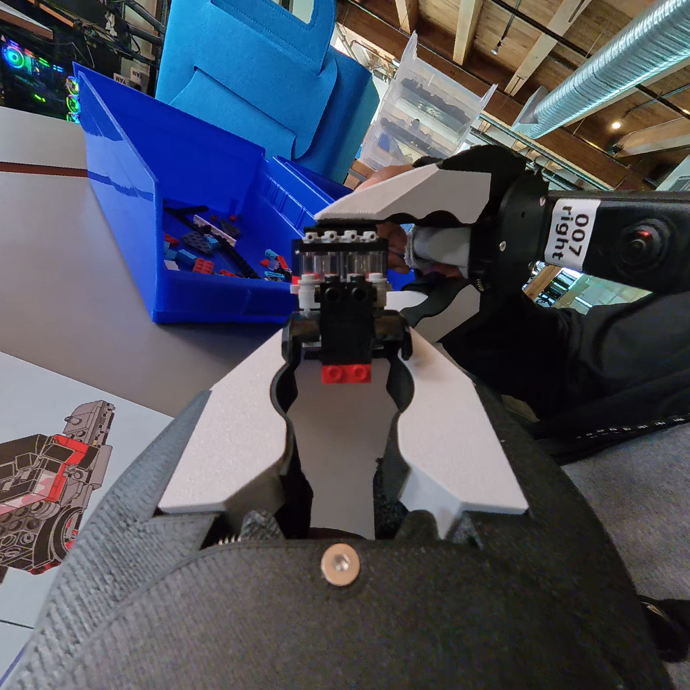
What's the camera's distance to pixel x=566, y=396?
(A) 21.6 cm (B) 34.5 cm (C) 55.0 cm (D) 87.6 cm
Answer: (B) 34.5 cm
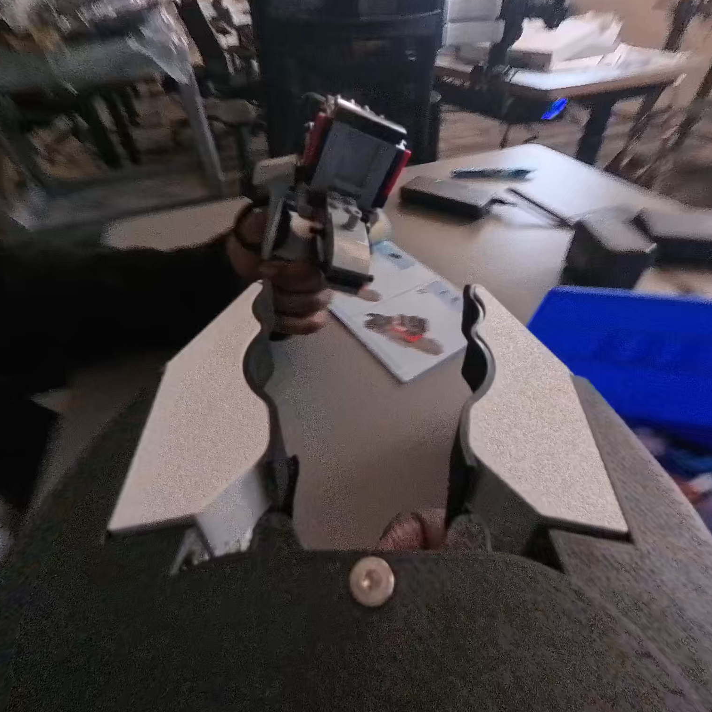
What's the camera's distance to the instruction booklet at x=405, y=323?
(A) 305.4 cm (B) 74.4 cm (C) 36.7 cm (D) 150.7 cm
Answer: (C) 36.7 cm
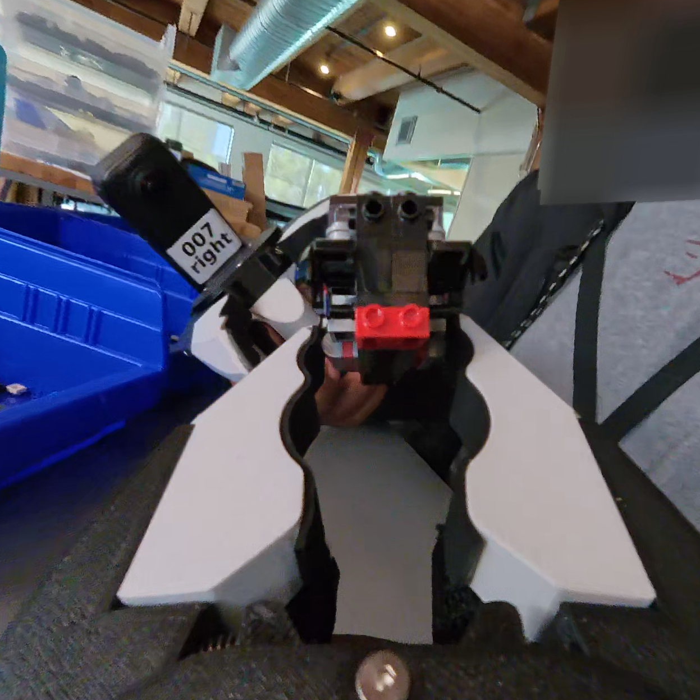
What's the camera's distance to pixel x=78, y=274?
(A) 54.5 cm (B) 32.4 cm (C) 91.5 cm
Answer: (B) 32.4 cm
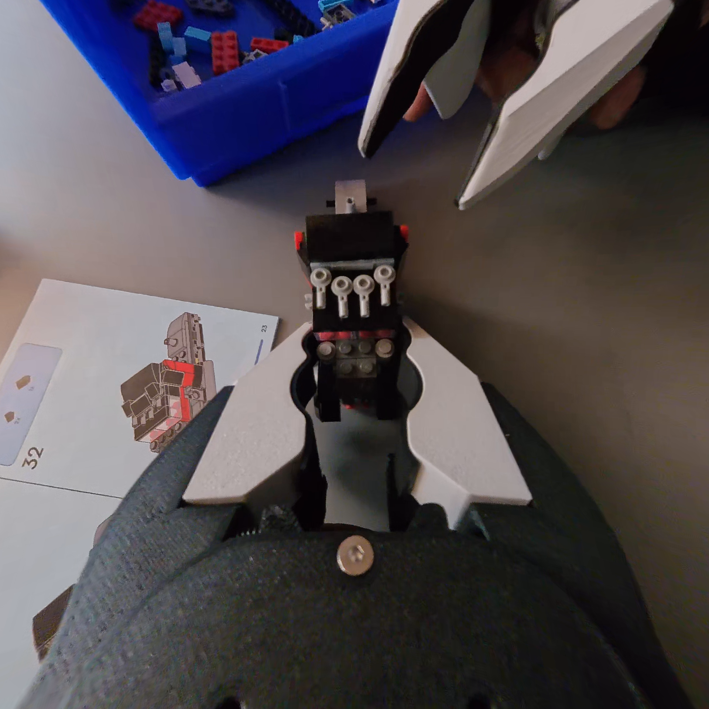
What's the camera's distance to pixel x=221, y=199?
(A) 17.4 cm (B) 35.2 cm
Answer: (A) 17.4 cm
